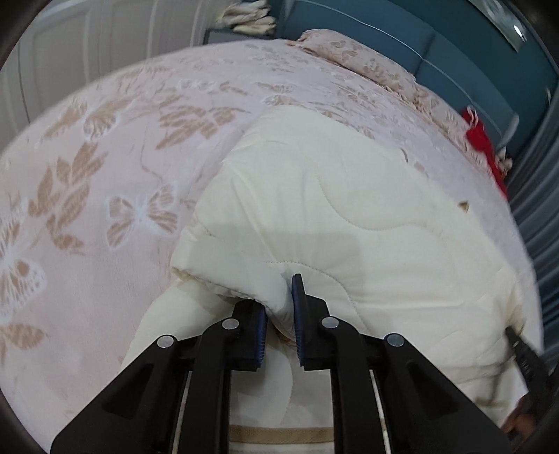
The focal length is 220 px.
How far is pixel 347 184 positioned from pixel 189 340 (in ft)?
0.438

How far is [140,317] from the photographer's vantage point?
10.0 cm

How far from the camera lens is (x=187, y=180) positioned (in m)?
0.163

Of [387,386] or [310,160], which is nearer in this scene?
[387,386]

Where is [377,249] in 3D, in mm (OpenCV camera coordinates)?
(66, 15, 133)

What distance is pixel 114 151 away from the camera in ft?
0.504

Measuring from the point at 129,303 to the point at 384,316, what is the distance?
0.542ft

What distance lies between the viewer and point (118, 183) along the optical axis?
0.140 m

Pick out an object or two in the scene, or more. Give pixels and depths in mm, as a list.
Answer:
- pink flowered bed cover (104,147): 152 mm
- cream quilted jacket (349,217): 137 mm

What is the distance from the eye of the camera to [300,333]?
7.2cm

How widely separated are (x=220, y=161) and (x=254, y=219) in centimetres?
9.3

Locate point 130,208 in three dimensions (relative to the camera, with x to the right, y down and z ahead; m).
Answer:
(-0.112, -0.014, 0.133)

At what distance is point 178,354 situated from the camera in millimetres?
61

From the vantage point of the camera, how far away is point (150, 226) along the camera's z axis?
0.132 m

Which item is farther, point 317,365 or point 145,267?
point 145,267

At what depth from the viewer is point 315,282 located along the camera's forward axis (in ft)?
0.410

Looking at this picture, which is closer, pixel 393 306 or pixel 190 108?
pixel 393 306
